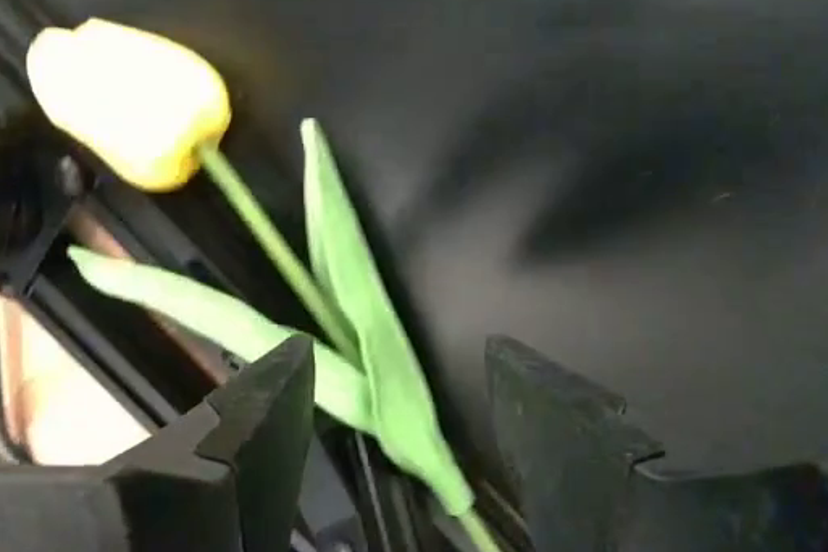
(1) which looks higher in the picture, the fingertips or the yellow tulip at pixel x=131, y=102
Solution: The yellow tulip at pixel x=131, y=102 is higher in the picture.
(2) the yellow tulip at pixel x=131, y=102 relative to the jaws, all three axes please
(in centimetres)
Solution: Measured from the fingertips in the gripper frame, the yellow tulip at pixel x=131, y=102 lies 6.5 centimeters to the left, 5.1 centimeters up and 3.4 centimeters forward.
